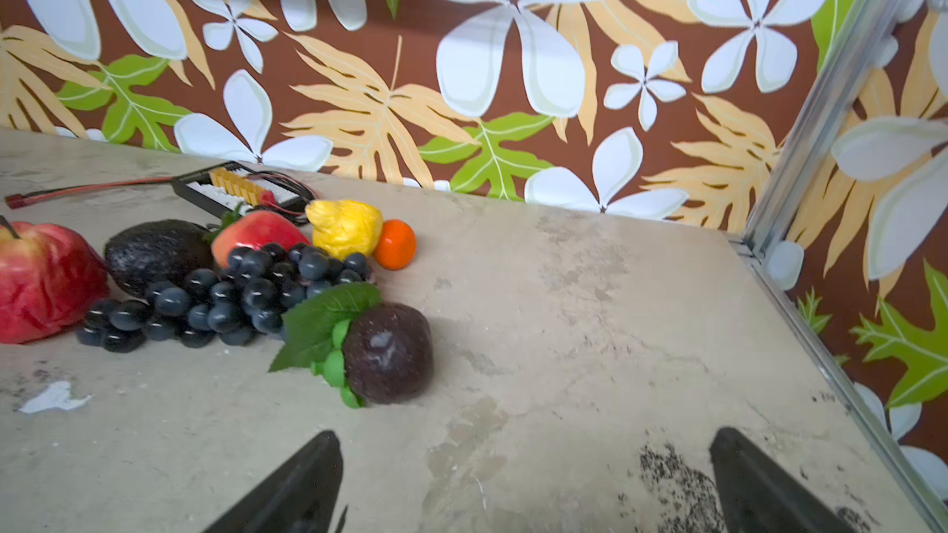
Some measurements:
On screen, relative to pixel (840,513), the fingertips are higher.
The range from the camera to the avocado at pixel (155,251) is 0.27 metres.
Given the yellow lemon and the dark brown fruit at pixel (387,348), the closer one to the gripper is the dark brown fruit.
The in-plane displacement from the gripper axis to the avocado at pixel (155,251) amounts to 0.27 metres to the left and 0.04 metres down.
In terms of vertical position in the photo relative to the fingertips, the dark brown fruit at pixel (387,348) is further up.
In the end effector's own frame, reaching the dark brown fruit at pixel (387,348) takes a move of 0.08 metres to the left, 0.06 metres down and 0.11 metres forward.
